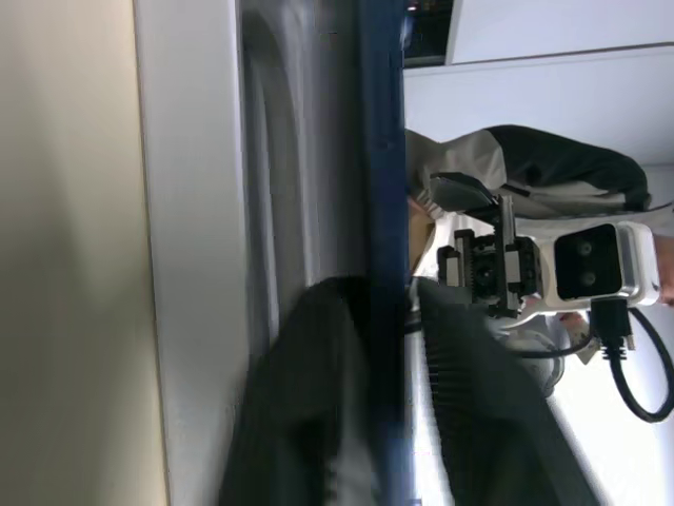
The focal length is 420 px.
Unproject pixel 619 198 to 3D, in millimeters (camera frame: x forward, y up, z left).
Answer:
(813, 112, -555)

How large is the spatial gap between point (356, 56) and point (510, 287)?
197mm

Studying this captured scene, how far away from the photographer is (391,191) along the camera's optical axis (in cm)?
8.8

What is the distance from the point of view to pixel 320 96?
101mm

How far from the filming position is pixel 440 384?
0.071m

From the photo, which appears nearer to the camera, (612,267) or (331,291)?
(331,291)

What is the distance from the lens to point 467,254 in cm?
27.0

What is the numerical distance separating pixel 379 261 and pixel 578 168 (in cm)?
90.9

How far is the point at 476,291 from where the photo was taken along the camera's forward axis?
0.865 feet

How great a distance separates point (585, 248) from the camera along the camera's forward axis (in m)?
0.241

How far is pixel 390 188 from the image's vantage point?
0.088 m

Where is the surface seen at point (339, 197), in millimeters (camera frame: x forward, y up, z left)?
(105, 15, 0)

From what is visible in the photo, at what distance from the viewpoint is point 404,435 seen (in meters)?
0.100

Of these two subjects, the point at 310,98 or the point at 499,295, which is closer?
the point at 310,98

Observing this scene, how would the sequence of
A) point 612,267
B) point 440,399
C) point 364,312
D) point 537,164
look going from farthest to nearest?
point 537,164
point 612,267
point 364,312
point 440,399

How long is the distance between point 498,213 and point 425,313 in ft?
0.663

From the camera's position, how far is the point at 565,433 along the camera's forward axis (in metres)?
0.066

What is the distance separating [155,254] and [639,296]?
0.793ft

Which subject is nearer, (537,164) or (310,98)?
(310,98)

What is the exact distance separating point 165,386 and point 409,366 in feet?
0.199

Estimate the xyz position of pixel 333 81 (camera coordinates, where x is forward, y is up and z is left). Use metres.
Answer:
(0.100, 0.042, 0.001)

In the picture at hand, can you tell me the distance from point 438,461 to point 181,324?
0.215ft

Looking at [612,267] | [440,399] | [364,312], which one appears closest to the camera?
[440,399]
